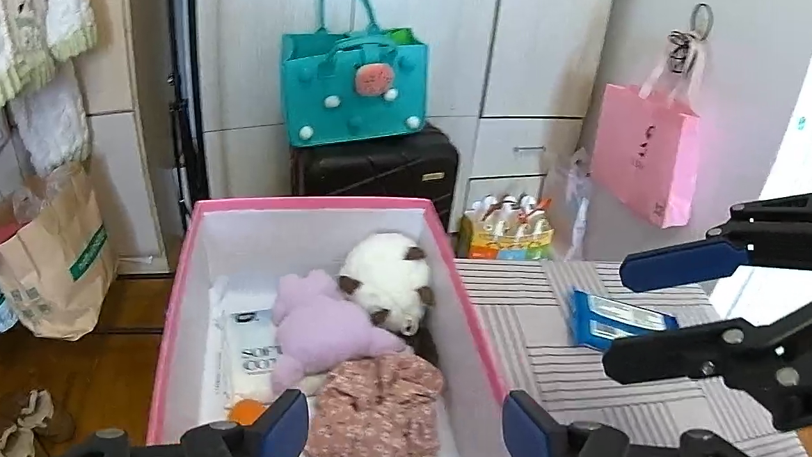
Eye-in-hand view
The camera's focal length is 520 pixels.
### If the image were flipped horizontally, which would be further left, the blue packet at [614, 321] or the purple plush at [321, 331]?
the blue packet

### Turning the camera which way, right or left, would succeed in moving the pink box at [175, 331] toward the centre of the frame?
left

### Suppose a sheet of paper hides the photo's right half. Would most of the pink bag at [648, 157] be hidden?
yes

